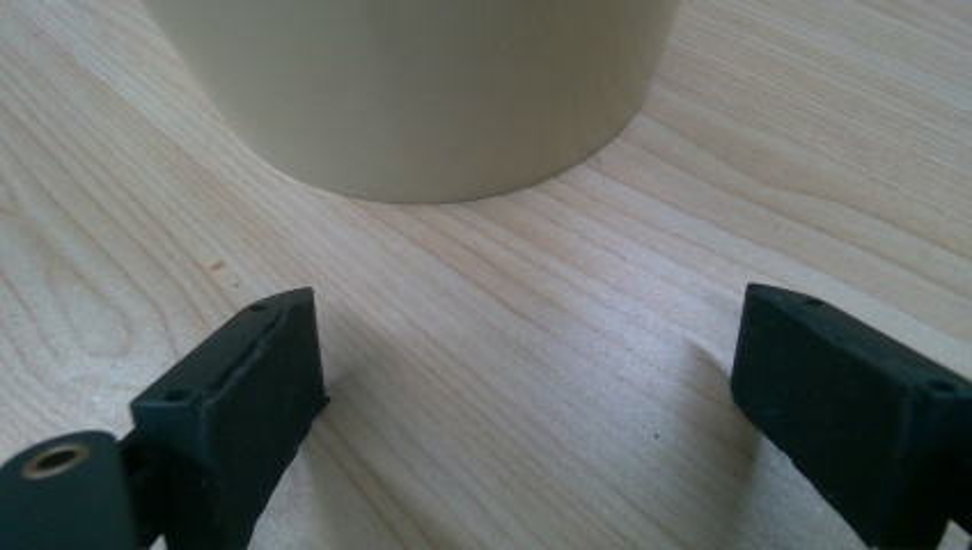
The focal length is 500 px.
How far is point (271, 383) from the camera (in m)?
0.069
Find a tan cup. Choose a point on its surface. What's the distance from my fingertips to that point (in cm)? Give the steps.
Where the fingertips would meet: pixel (524, 303), depth ≈ 11.2 cm
Tan cup: pixel (406, 99), depth ≈ 9.3 cm
Ahead = object depth − fingertip depth = 9.3 − 11.2 = -1.9 cm
Right of the fingertips ≈ -2.3 cm
Down from the fingertips ≈ -3.9 cm
Total distance = √(ahead² + right² + down²) = √((-1.9)² + (-2.3)² + (-3.9)²) = 4.9 cm
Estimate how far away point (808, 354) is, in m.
0.070
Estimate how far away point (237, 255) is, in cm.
11.4
